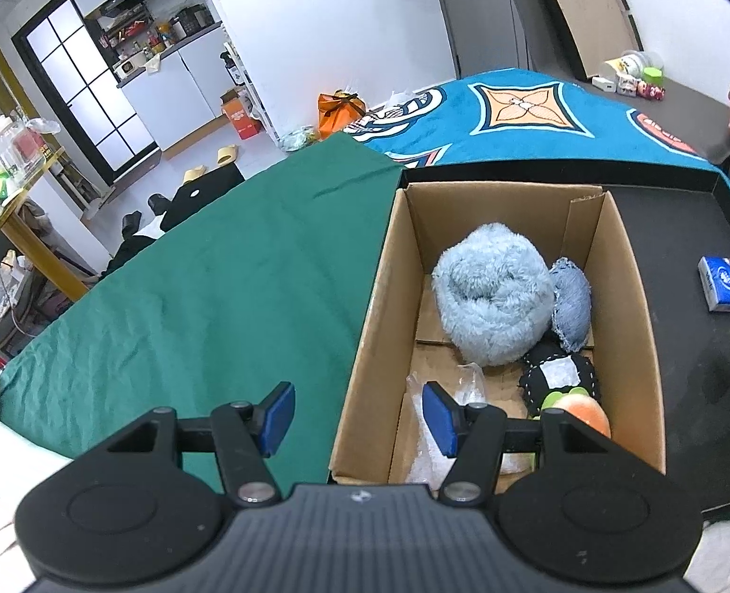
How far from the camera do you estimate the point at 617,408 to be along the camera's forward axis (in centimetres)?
15.9

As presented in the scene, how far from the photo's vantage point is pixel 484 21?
1.027m

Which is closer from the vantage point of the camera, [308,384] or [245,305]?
[308,384]

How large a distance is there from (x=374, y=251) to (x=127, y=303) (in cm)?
40.0

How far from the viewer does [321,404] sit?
0.275 metres

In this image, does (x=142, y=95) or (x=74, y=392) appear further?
(x=142, y=95)

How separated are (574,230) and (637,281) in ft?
0.270

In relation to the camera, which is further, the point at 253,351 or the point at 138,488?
the point at 253,351

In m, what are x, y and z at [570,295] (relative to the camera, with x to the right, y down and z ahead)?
(0.136, -0.002, 0.205)

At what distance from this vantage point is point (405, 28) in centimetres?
121.3

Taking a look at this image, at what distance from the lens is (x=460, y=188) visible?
225mm

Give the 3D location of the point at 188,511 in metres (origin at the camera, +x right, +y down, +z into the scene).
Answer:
(-0.031, 0.038, 0.048)

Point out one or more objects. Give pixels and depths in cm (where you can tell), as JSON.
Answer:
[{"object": "green cloth", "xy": [199, 297], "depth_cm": 40.8}, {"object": "cardboard box", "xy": [364, 321]}, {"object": "clear plastic bag", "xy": [468, 390]}, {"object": "orange burger plush", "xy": [584, 411]}, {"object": "fluffy light-blue ball", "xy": [494, 293], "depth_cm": 19.9}, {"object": "denim pouch", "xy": [572, 309], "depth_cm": 20.3}]

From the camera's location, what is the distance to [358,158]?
48.0cm

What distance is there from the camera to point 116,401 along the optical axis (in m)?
0.350

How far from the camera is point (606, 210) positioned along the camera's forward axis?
7.41 inches

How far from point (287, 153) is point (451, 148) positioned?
3.331 feet

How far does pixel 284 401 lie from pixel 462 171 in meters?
0.322
